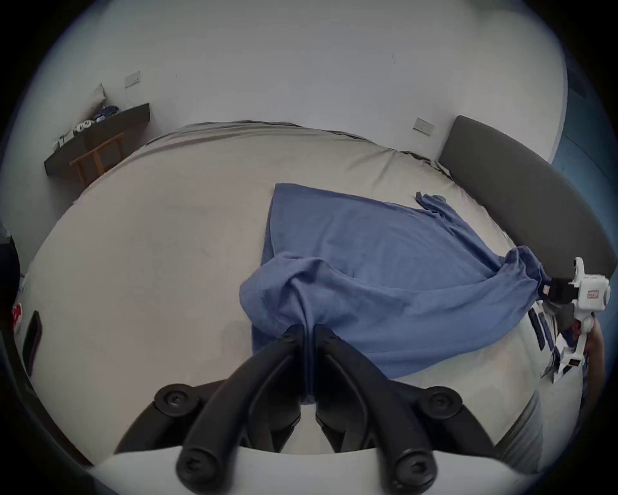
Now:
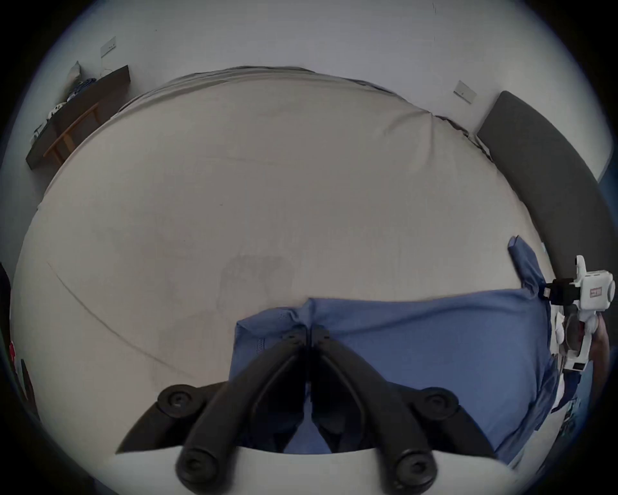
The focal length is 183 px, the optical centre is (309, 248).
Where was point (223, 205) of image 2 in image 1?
[267, 203]
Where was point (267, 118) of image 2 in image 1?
[278, 164]
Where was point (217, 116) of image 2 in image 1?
[246, 161]
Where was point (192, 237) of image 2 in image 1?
[255, 213]
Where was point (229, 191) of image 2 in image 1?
[268, 198]
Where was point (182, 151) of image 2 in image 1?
[233, 179]
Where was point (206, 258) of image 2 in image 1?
[264, 220]
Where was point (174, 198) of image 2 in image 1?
[238, 199]
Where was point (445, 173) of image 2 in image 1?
[391, 189]
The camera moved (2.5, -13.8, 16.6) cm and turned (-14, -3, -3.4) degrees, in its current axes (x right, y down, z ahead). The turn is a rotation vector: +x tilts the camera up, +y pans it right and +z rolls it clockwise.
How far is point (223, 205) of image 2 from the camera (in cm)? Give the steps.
Match in image 1: (267, 203)
Lens distortion: too large to triangulate
Depth by eye ~ 16.2 cm
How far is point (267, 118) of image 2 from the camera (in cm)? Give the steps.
Match in image 1: (278, 164)
Lens distortion: too large to triangulate
Depth by eye ~ 26.4 cm
